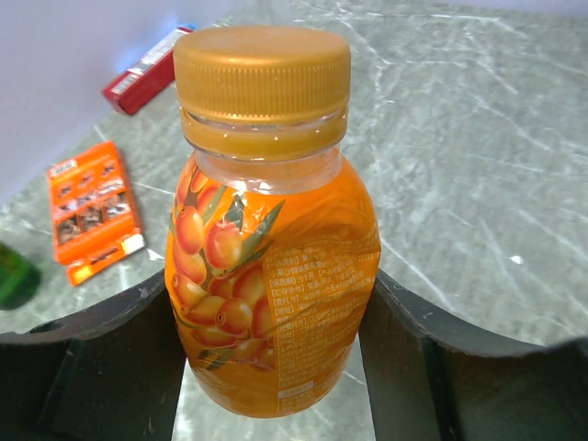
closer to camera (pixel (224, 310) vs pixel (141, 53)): pixel (224, 310)
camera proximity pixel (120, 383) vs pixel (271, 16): pixel (120, 383)
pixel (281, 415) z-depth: 13.0 cm
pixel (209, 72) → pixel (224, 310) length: 5.5 cm
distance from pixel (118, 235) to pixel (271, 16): 51.0 cm
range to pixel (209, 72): 6.7 cm
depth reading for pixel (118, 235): 42.7 cm
